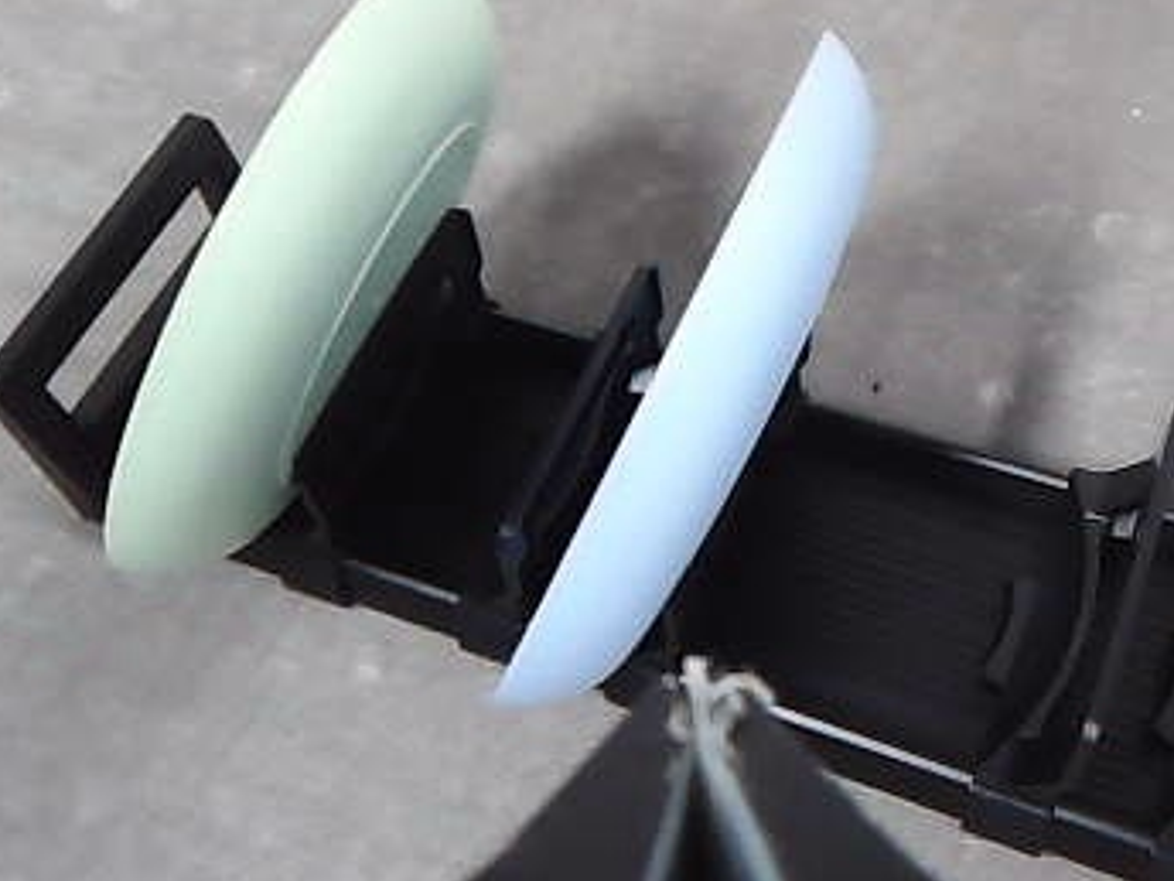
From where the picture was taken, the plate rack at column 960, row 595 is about 47.2 cm away.
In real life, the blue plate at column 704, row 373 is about 15.8 cm long.
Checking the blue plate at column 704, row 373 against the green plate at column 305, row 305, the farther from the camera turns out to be the green plate.
